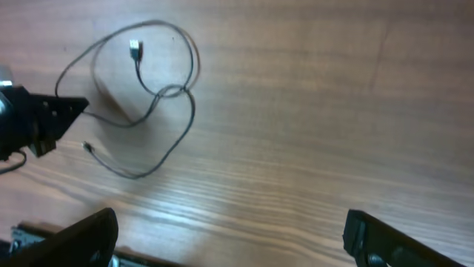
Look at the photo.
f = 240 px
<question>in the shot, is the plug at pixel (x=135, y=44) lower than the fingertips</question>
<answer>No.</answer>
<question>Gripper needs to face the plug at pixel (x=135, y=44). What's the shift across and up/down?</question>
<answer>18 cm left, then 4 cm up.</answer>
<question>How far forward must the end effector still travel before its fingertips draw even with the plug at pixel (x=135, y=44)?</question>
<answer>About 37 cm.</answer>
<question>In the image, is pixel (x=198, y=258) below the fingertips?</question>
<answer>Yes.</answer>
